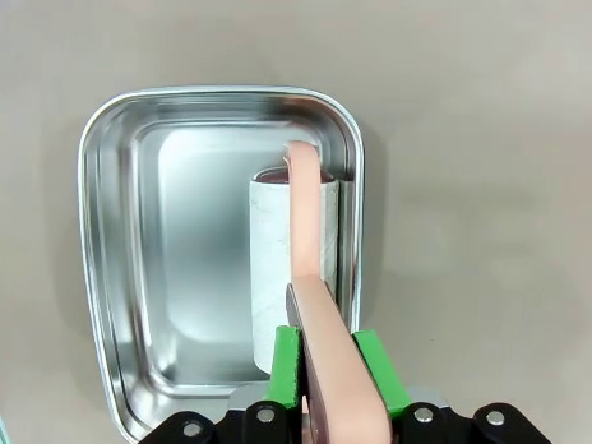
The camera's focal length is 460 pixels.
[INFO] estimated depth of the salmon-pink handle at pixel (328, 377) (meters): 0.114
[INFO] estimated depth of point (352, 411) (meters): 0.100
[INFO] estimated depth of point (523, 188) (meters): 0.267
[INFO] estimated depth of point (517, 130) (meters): 0.260
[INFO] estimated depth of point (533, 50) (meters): 0.251
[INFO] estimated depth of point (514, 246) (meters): 0.274
